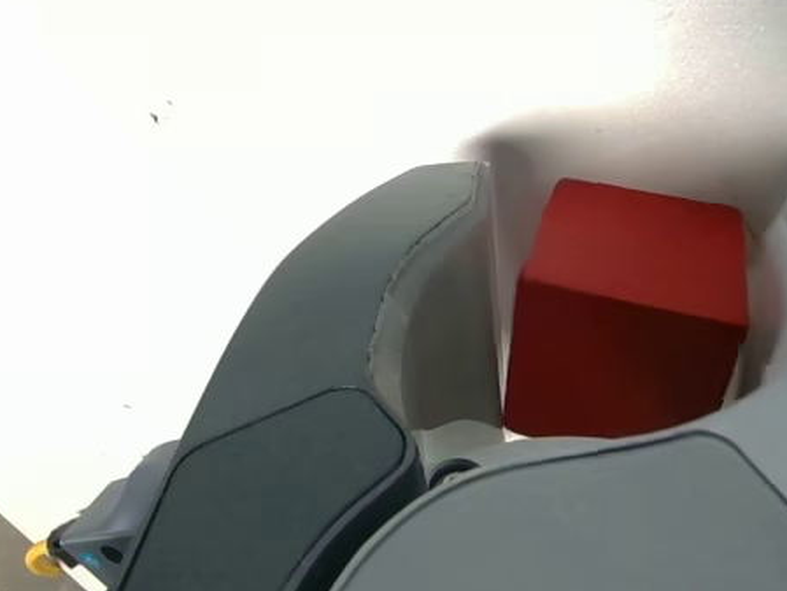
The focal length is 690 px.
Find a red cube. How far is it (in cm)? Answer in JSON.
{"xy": [631, 284], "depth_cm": 11.9}
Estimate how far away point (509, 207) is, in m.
0.161
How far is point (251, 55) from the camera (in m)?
0.160
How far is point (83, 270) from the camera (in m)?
0.221
